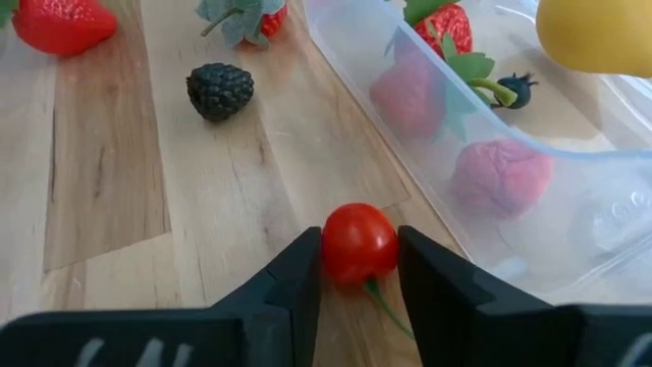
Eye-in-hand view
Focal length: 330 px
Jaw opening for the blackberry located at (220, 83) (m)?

0.027 m

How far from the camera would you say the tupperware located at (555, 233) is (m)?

0.119 m

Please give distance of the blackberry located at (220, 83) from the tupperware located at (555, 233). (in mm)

140 mm

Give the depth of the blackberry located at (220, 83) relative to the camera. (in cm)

13.3 cm

